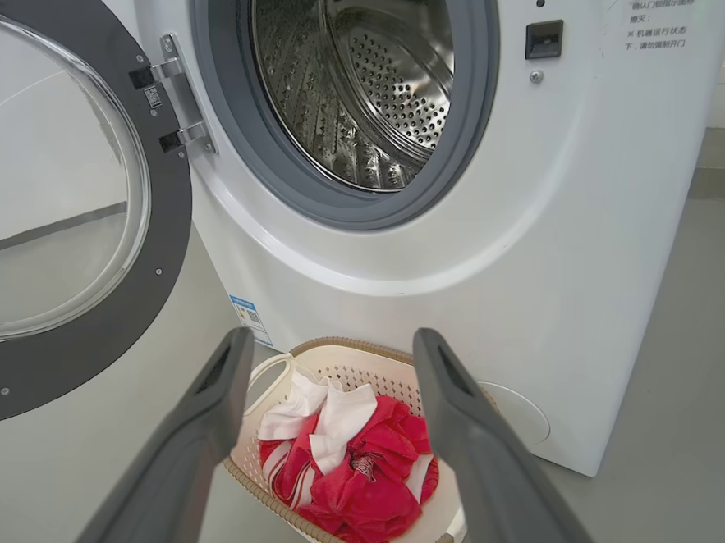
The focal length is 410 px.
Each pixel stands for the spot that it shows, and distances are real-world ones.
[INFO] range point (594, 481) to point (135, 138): 76.1 cm
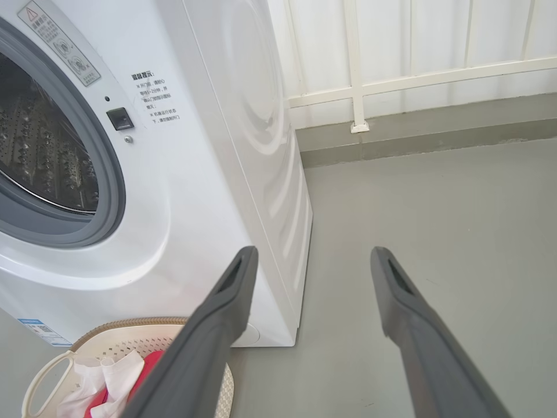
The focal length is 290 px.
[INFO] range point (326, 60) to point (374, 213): 73.8 cm
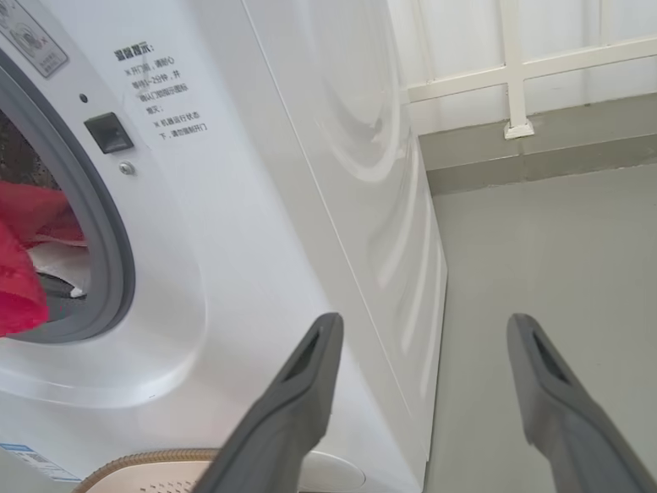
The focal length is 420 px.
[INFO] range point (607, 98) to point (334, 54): 117.2 cm
